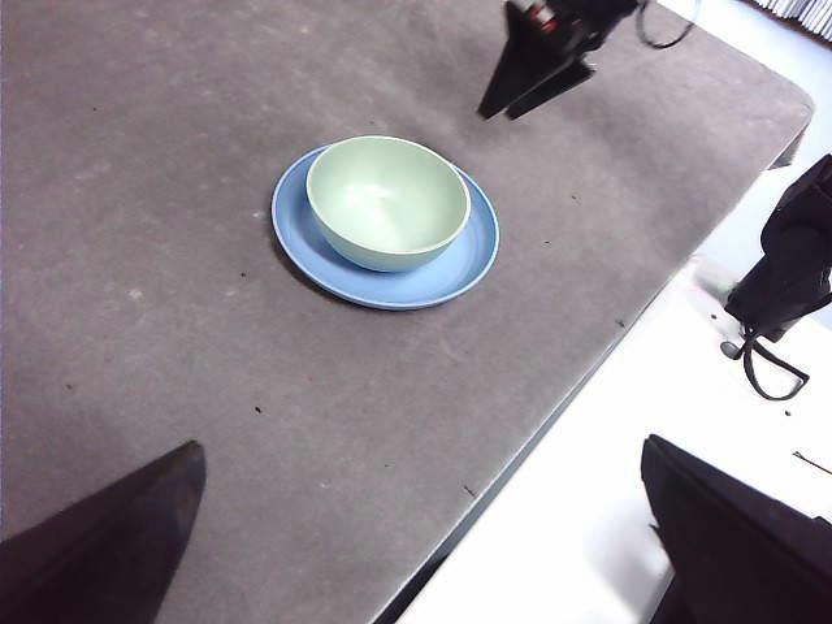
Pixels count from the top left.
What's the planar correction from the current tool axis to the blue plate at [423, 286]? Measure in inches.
0.1 in to the left, 3.3 in down
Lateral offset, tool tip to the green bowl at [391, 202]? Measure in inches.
1.3 in to the left
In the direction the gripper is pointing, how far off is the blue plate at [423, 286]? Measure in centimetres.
37.4 cm
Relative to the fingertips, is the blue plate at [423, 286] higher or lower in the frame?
higher
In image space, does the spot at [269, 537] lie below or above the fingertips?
below
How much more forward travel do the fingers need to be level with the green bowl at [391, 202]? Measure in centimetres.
44.3 cm
